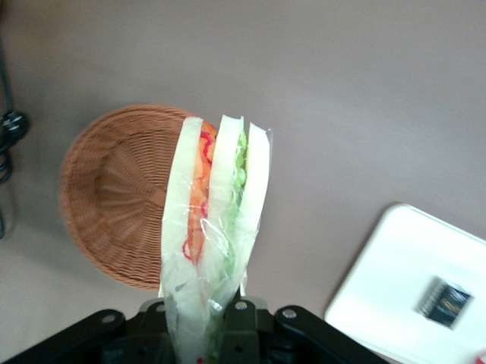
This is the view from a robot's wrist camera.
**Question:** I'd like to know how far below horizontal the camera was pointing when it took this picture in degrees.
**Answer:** 79 degrees

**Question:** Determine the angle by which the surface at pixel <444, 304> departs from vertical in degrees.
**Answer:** 81 degrees

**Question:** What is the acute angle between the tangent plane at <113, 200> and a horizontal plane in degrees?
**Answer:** 1 degree

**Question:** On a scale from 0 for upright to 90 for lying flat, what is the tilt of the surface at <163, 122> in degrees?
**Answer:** 28 degrees

